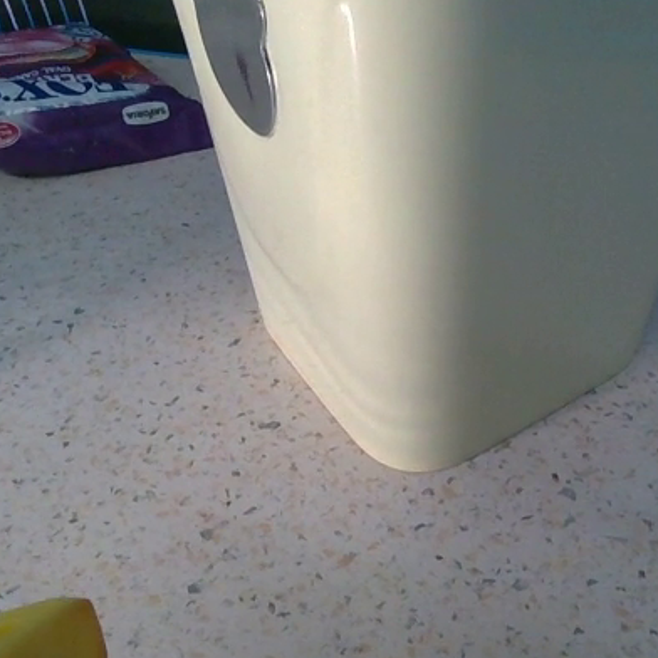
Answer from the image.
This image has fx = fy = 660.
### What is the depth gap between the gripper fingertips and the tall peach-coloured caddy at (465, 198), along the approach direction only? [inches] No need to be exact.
around 3 in

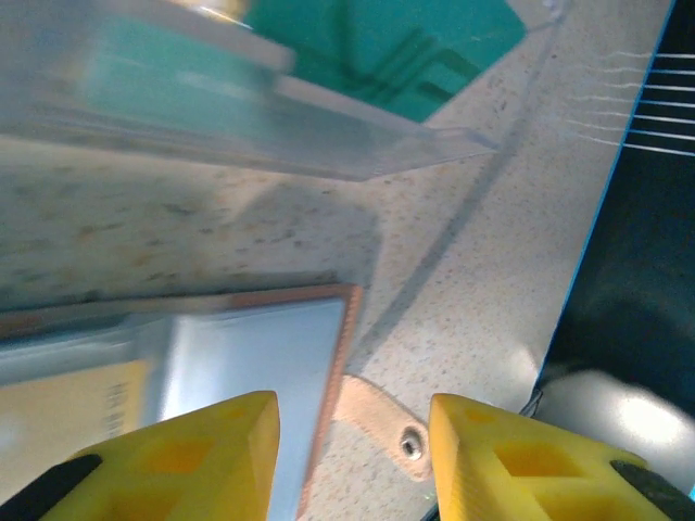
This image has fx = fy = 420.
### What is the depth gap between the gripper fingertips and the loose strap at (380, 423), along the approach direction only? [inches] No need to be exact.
around 2 in

